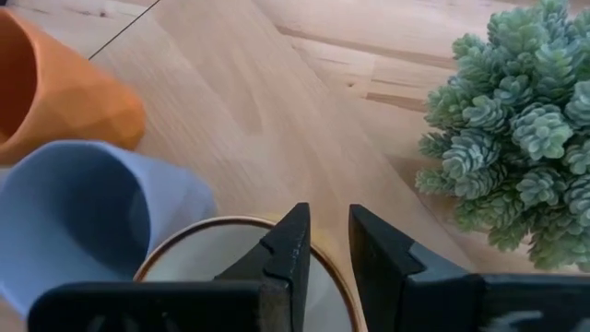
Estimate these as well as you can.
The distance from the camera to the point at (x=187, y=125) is 9.5 inches.
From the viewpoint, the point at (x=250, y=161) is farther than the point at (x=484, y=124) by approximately 3.1 inches.
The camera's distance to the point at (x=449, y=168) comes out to 6.4 inches.
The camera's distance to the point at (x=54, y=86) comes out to 6.1 inches.
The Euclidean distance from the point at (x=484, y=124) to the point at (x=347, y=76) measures 5.7 inches.
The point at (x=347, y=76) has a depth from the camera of 10.9 inches.
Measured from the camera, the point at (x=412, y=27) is 10.8 inches away.
